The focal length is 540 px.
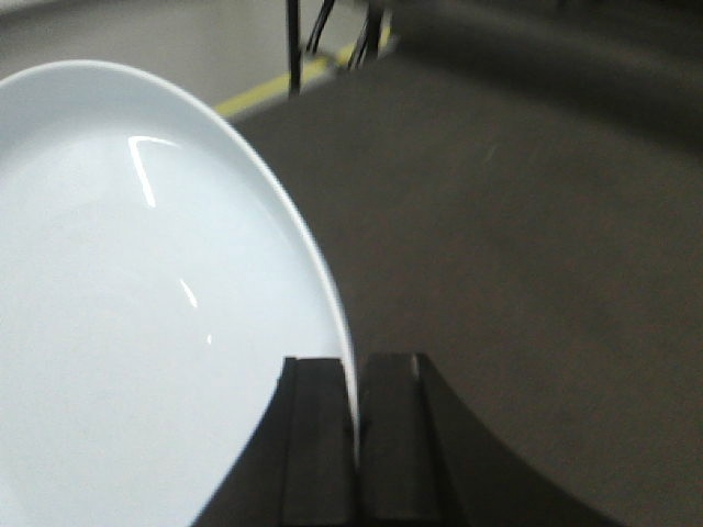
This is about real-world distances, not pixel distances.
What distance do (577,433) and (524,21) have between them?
764mm

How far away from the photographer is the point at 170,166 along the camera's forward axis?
6.60 inches

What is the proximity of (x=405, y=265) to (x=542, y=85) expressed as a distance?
1.625ft

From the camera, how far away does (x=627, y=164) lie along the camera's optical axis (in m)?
0.753

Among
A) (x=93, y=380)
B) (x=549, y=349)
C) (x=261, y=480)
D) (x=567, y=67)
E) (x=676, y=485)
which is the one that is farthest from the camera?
(x=567, y=67)

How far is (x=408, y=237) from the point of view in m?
0.621

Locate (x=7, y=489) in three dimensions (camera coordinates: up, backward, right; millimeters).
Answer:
(-74, -165, -104)

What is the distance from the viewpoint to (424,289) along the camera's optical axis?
21.90 inches

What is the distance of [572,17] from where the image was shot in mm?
1020

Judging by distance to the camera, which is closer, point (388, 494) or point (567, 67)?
point (388, 494)

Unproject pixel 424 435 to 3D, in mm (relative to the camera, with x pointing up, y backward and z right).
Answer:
(-31, -89, 12)

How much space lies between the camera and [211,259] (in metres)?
0.162

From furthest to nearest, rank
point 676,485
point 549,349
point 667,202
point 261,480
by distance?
1. point 667,202
2. point 549,349
3. point 676,485
4. point 261,480

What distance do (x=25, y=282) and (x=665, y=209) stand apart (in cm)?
70.9

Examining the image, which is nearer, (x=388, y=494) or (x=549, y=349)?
(x=388, y=494)

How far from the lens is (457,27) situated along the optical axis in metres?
0.942

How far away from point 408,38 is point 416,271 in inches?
23.19

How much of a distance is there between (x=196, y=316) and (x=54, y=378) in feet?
0.167

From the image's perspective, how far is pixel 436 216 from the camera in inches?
25.75

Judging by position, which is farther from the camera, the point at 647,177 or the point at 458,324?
the point at 647,177

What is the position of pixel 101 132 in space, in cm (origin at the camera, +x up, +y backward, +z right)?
(3.6, -17.4, -7.9)

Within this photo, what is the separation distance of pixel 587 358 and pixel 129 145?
45.4cm

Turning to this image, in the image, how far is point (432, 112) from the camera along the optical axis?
850mm
